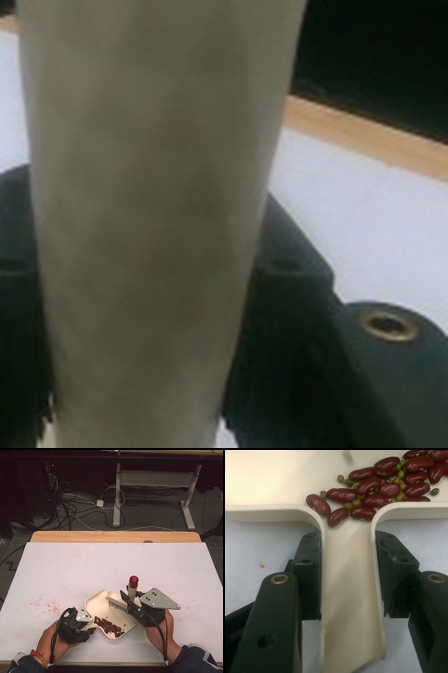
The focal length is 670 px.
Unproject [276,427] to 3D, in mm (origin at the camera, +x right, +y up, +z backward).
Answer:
(6, -25, -87)

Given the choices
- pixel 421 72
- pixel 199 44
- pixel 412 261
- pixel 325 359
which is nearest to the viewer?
pixel 199 44

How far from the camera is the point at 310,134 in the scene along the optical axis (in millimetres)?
504

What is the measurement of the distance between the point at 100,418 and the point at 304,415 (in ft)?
0.079

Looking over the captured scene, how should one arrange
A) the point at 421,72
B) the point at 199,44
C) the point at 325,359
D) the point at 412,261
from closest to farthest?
the point at 199,44 → the point at 325,359 → the point at 412,261 → the point at 421,72

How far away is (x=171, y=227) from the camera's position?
0.061 m

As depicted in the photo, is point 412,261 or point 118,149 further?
point 412,261

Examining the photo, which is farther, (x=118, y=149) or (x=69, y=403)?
(x=69, y=403)

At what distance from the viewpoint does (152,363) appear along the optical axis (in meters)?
0.072

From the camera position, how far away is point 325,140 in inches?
19.64

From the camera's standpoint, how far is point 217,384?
3.21 inches

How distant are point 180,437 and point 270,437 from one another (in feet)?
0.038

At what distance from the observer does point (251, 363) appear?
0.273 feet

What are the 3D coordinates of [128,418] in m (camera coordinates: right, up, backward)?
(-0.011, -0.022, -0.077)

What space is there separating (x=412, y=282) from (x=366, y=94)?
1.633 m

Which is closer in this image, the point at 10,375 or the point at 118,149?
the point at 118,149

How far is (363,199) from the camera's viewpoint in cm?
40.4

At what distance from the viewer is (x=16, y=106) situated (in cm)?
43.0

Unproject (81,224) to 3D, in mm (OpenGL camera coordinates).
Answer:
(-13, 0, -62)

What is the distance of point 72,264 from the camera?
0.066 m

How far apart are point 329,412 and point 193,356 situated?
0.054ft

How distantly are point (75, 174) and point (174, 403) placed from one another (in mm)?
32
